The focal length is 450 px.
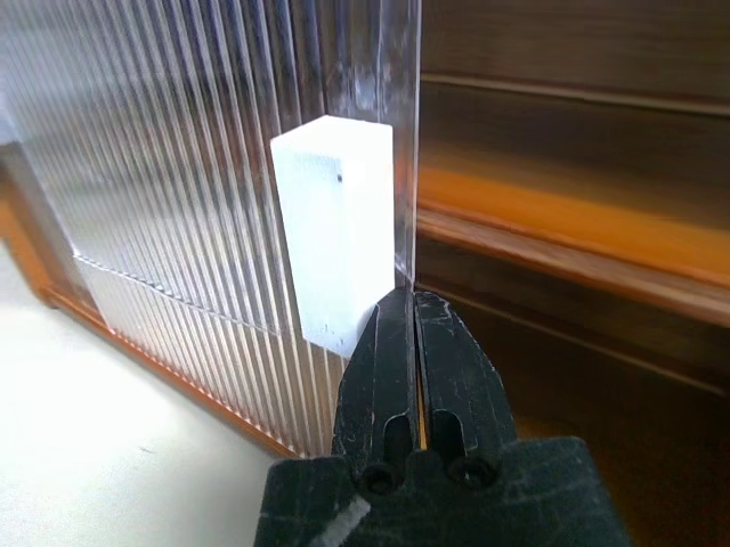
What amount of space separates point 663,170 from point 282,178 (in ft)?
0.26

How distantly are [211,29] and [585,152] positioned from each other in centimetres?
10.1

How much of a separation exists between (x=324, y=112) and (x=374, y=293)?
43 millimetres

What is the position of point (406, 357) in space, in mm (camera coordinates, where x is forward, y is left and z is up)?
(84, -9, -16)

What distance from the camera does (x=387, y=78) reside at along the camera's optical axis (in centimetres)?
9.4

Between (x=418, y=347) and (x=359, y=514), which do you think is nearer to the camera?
(x=359, y=514)

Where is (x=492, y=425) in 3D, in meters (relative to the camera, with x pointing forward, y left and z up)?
(0.069, -0.020, -0.024)

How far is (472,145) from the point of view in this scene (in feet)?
0.36

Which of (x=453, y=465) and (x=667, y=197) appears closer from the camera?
(x=453, y=465)

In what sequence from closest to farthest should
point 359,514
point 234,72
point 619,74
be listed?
1. point 359,514
2. point 619,74
3. point 234,72

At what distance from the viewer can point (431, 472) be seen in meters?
0.06

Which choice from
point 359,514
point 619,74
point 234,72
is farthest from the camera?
point 234,72

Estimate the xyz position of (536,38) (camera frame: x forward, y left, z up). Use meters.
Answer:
(0.090, -0.036, 0.048)

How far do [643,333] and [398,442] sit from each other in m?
0.07

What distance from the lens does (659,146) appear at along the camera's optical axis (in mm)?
89

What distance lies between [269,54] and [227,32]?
0.02m

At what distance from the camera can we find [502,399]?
0.07 meters

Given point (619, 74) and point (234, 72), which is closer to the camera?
point (619, 74)

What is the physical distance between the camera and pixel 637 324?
0.11 meters

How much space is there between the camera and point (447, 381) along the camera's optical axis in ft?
0.25

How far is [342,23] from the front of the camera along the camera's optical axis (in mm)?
93

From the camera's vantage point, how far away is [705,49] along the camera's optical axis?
0.08m

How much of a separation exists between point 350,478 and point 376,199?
55mm
